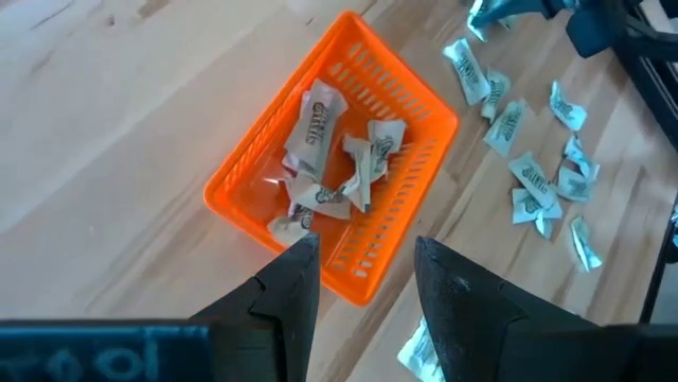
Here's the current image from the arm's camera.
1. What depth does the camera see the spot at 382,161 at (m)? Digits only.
0.265
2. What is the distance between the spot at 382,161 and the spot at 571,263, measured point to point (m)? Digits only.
0.274
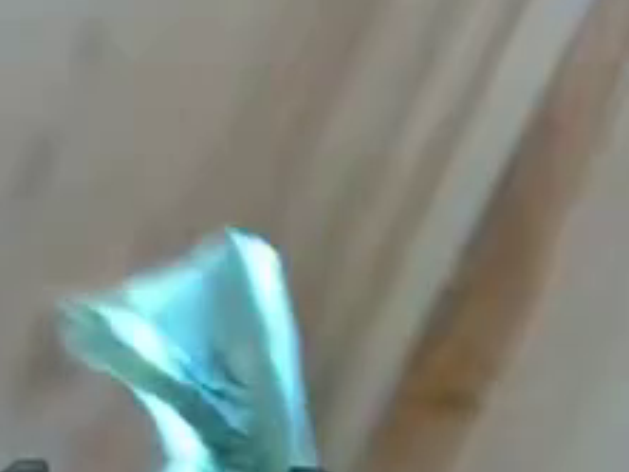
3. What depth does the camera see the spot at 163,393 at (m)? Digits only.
0.122
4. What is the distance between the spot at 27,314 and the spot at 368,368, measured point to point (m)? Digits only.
0.053
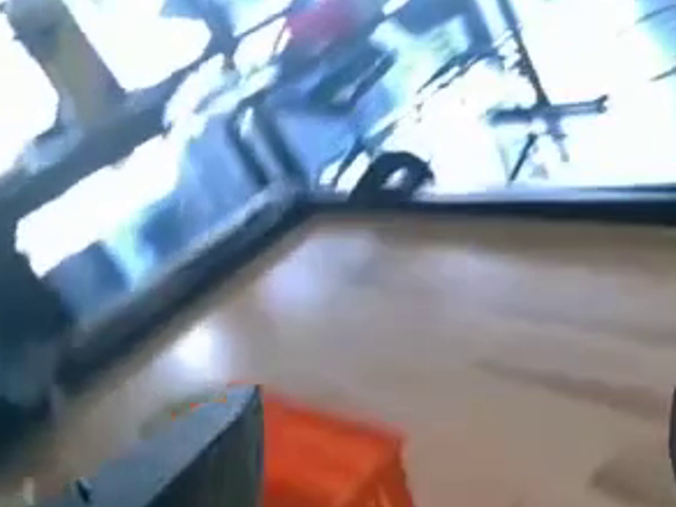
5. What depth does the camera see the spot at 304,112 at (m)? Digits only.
3.334
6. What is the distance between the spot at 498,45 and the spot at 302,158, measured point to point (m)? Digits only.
1.119
